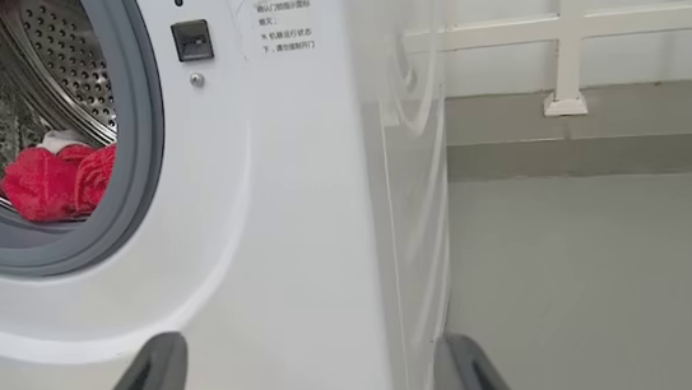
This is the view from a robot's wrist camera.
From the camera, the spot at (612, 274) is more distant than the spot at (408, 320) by 35.4 centimetres.
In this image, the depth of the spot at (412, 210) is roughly 51.0 centimetres.
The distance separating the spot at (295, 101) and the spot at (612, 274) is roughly 65.0 centimetres.
